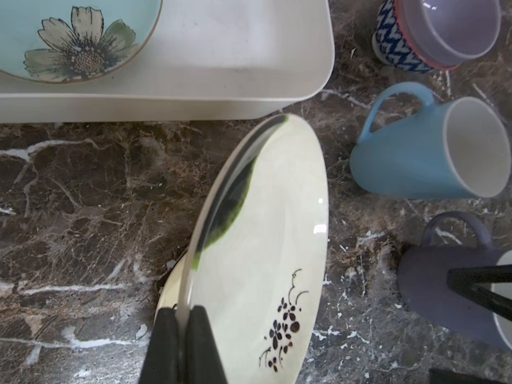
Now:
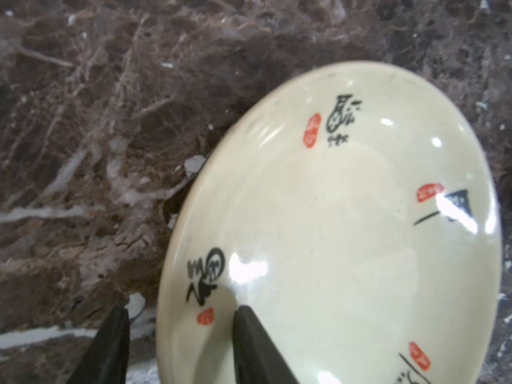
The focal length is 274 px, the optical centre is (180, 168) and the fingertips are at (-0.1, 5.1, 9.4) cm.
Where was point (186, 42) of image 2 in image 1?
[168, 211]
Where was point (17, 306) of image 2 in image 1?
[93, 328]
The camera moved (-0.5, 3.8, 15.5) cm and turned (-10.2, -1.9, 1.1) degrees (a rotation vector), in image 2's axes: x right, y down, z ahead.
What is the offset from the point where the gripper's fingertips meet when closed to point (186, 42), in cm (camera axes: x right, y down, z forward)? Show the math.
Same point in image 1: (168, 211)
Lens distortion: small, but non-square pixels can throw off triangulation
Depth by eye ≈ 11.0 cm
Right of the camera ≈ 0.3 cm
Down from the camera ≈ -4.7 cm
Offset = (right, down, depth) - fingertips = (0.3, -4.7, 11.0) - (-0.1, 5.1, 9.4) = (0.4, -9.8, 1.6) cm
Between the fingers? no
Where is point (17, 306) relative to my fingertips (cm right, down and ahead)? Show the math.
Same point in image 1: (93, 328)
Lens distortion: small
With the camera's turn undone = (93, 328) rotated by (10.2, 1.9, -1.1) degrees = (112, 268)
Parallax in x = 112 - 17 = 95 px
Pixels from centre = 112 - 180 = -68 px
Depth = (focal length * move right - pixels from centre * move ahead) / parallax = (274 * (-0.5) - (-68) * 15.5) / 95 = (-137 - (-1054)) / 95 = 917 / 95 = 9.7 cm
Right of the camera ≈ -5.8 cm
Down from the camera ≈ 4.5 cm
Offset = (right, down, depth) - fingertips = (-5.8, 4.5, 9.7) - (-0.1, 5.1, 9.4) = (-5.7, -0.6, 0.3) cm
Between the fingers? no
